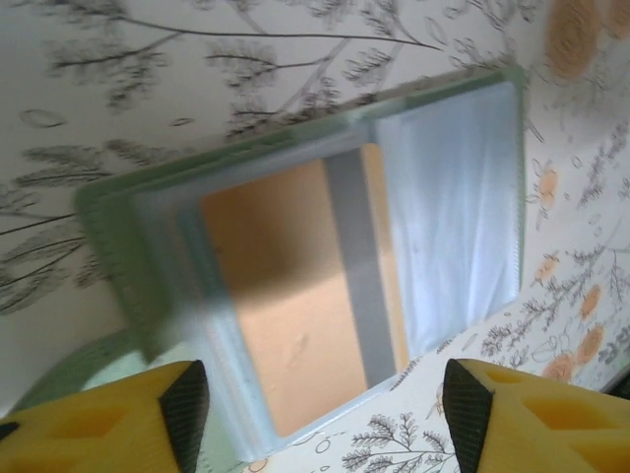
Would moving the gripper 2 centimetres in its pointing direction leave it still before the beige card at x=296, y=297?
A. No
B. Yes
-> B
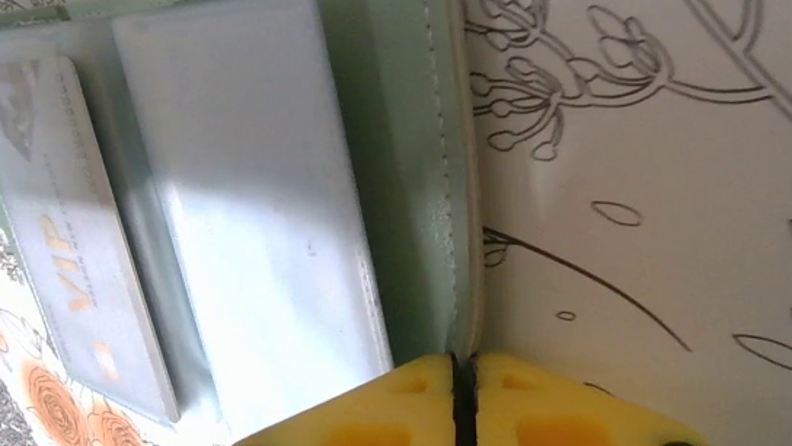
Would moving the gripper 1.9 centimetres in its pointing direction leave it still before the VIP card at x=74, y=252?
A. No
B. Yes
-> B
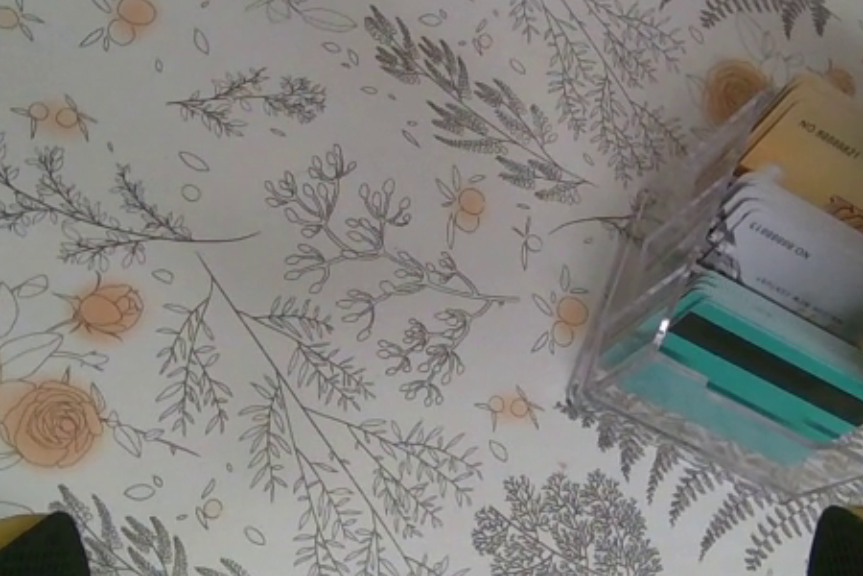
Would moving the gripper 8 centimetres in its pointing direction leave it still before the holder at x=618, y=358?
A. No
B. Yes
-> B
